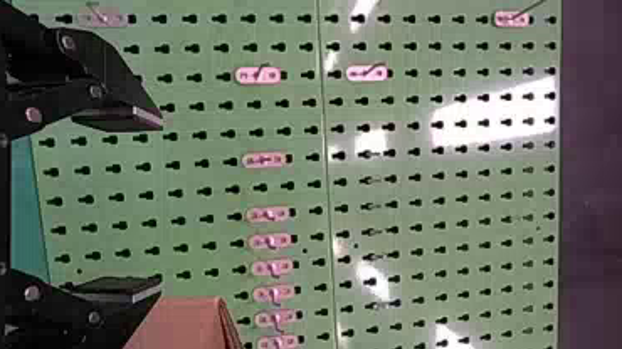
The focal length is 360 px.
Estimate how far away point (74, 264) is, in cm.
61.4
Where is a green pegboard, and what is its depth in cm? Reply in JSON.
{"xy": [417, 183], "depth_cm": 69.3}
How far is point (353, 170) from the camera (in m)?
0.672
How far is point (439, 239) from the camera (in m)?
0.711
